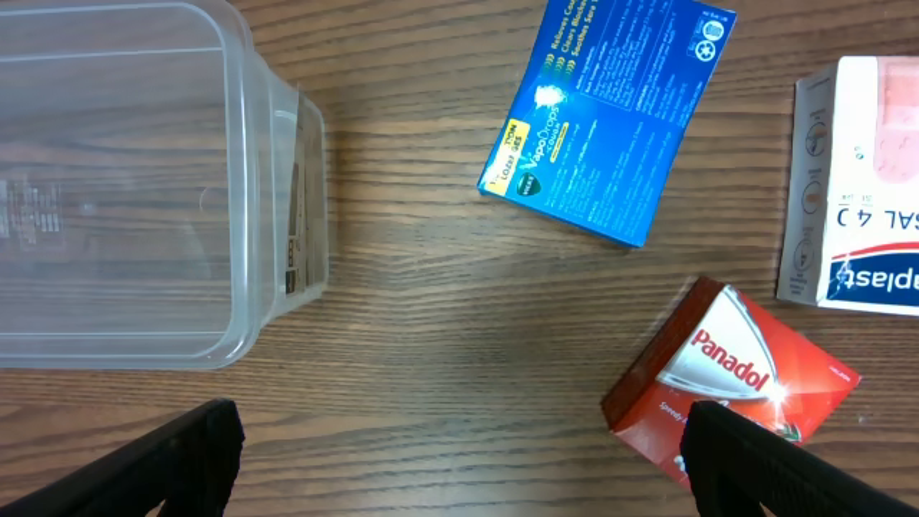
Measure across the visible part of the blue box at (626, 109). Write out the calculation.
Physical size ≈ 7.6 cm
Edges: (526, 70), (684, 132)
Size in the image = sqrt((684 - 526)^2 + (132 - 70)^2) = 170 px
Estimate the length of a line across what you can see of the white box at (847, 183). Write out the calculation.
Physical size ≈ 10.7 cm
Edges: (847, 56), (847, 309)
Size in the image = 309 - 56 = 253 px
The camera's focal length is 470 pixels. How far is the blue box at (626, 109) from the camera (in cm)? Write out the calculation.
Distance from the camera = focal length * physical size / size in the image = 470 * 7.6 / 170 = 21.0 cm
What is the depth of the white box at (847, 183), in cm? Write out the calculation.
Distance from the camera = focal length * physical size / size in the image = 470 * 10.7 / 253 = 19.9 cm
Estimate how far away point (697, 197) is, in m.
0.237
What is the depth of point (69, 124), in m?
0.277
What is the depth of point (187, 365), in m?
0.166
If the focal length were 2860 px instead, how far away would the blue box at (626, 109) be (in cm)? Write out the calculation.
Distance from the camera = focal length * physical size / size in the image = 2860 * 7.6 / 170 = 127.9 cm
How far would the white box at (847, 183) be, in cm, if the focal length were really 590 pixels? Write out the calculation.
Distance from the camera = focal length * physical size / size in the image = 590 * 10.7 / 253 = 25.0 cm
